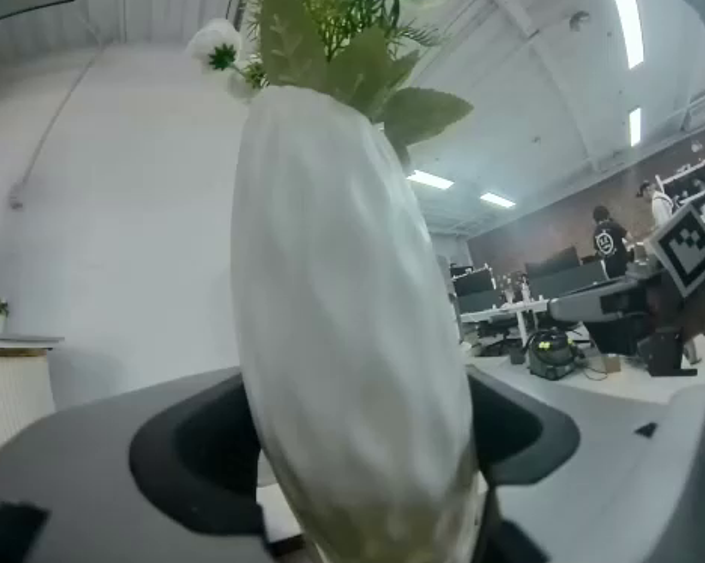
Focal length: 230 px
From the lens, pixel 210,273 is about 257 millimetres away.
Out of pixel 309,325 and pixel 195,234, closest to the camera is pixel 309,325.
From the viewpoint of this photo, pixel 177,115 is 229 millimetres away.
Pixel 216,211 lies at roughly 267 millimetres from the camera.
By my estimate, pixel 286,258 is 61 millimetres from the camera.
The depth of pixel 210,98 is 262 millimetres.
Pixel 286,258 lies at a distance from pixel 210,273 of about 252 millimetres.
